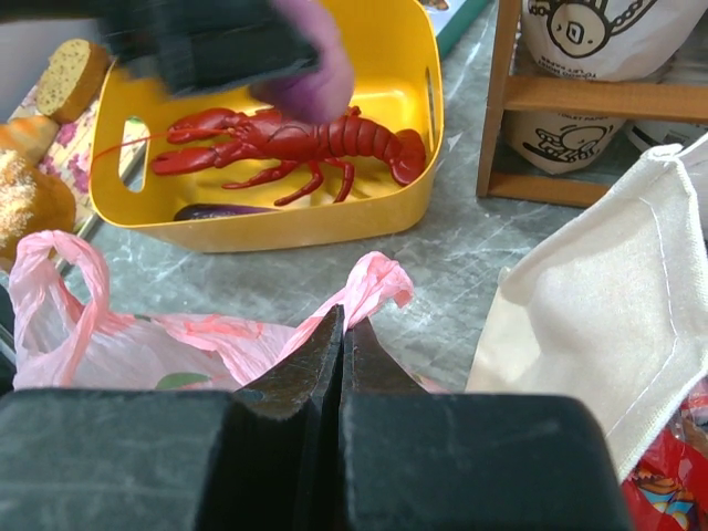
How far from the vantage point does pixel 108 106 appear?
0.411m

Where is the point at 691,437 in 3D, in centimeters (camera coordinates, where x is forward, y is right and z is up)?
(21.9, 16.8, -8.9)

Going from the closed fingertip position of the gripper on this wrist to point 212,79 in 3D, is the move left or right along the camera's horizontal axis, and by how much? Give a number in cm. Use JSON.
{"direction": "left", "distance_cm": 6.3}

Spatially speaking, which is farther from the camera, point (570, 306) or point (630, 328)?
point (570, 306)

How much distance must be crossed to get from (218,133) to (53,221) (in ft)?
0.735

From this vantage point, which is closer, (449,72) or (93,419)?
(93,419)

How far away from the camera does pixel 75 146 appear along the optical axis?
1.806ft

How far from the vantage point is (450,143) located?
1.491 feet

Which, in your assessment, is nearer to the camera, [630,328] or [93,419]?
[93,419]

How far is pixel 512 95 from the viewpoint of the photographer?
0.280 meters

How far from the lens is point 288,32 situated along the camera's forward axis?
21.1 cm

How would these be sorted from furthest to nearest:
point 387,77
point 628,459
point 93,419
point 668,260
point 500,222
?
1. point 387,77
2. point 500,222
3. point 668,260
4. point 628,459
5. point 93,419

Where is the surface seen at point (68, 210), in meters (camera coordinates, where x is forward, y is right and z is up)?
(0.512, -0.350, 0.063)

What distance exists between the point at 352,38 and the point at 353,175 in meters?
0.142

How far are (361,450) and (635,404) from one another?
16.3 cm

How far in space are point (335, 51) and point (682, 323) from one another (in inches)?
8.10

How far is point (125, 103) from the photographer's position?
42.7cm

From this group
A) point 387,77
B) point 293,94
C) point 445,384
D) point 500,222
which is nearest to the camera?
point 293,94

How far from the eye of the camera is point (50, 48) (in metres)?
0.585

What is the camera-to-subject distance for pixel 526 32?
27.3cm

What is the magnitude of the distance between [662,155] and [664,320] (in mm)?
63

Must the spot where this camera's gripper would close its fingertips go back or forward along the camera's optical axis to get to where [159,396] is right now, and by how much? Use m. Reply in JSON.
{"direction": "back", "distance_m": 0.115}

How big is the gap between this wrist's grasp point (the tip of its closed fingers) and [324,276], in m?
0.294

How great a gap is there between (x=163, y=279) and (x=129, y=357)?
19.1cm

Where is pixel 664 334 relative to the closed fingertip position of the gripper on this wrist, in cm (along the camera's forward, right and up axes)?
(1.7, 12.2, -0.9)

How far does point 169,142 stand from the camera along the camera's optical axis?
1.542ft

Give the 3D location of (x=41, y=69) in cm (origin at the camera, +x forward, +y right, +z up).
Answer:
(58.8, -43.9, 26.6)
